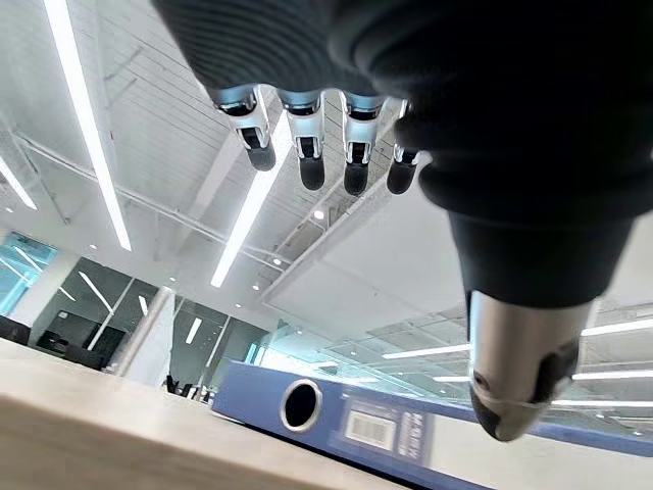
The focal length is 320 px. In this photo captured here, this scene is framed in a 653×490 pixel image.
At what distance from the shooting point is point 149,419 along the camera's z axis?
3.50 inches

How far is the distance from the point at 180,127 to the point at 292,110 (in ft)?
7.94

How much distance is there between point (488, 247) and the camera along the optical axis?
6.5 centimetres

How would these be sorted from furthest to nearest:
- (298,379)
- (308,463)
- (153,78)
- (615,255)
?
1. (153,78)
2. (298,379)
3. (308,463)
4. (615,255)

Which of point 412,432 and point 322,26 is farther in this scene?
point 412,432

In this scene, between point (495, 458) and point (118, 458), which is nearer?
point (118, 458)

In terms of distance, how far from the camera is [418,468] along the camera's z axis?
148mm

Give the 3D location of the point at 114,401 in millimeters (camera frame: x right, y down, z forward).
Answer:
(-68, 43, 100)

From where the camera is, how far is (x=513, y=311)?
2.73 inches

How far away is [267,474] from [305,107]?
0.440ft

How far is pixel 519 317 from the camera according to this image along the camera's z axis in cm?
6.9

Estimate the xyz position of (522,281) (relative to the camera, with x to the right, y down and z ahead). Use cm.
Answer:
(3.8, 0.4, 6.4)

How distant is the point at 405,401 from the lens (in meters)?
0.16

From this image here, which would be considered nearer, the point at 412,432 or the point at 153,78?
the point at 412,432

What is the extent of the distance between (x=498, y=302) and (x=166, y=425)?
10.0cm

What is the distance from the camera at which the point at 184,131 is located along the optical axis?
2.19 m

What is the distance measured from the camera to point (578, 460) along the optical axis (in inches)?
4.19

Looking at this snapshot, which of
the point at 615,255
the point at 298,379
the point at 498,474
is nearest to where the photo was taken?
the point at 615,255

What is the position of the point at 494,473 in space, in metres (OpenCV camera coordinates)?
(0.058, 0.076, 0.115)

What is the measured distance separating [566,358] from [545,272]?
0.03 meters

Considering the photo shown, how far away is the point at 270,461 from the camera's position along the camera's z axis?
0.256ft

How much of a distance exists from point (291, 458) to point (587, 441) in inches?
3.92

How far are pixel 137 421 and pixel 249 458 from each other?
0.089 ft
